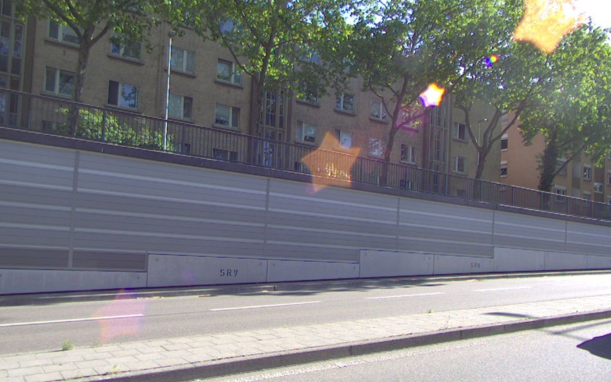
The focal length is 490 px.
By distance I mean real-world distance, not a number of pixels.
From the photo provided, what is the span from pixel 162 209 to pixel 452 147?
34585 millimetres

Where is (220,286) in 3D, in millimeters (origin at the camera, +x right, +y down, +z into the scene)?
(-2508, 2677, 14043)

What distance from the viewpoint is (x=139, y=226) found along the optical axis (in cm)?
1339

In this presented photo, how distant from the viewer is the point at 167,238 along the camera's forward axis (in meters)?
13.9

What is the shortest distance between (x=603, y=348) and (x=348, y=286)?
9082 millimetres

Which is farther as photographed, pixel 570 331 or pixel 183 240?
pixel 183 240

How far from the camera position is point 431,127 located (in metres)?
42.2

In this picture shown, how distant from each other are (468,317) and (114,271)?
925cm

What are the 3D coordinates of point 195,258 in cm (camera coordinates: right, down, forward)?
(-328, 194, 1431)

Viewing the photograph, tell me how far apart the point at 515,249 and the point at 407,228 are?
7.28m

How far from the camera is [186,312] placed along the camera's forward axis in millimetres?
9122

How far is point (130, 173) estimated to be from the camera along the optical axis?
13.4 metres

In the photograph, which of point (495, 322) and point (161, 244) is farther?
point (161, 244)

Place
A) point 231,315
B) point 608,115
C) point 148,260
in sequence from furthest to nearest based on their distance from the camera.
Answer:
1. point 608,115
2. point 148,260
3. point 231,315

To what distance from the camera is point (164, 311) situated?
29.8 ft

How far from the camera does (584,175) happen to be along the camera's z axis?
187 ft

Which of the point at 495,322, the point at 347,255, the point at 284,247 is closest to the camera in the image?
the point at 495,322

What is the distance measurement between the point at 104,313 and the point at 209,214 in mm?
6202

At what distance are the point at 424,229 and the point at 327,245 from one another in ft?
16.6

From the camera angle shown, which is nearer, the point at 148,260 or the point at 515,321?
the point at 515,321

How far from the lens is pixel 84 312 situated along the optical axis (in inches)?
352

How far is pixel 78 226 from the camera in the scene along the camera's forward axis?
40.7ft

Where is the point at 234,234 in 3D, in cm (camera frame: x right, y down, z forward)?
(-224, 132, 1519)
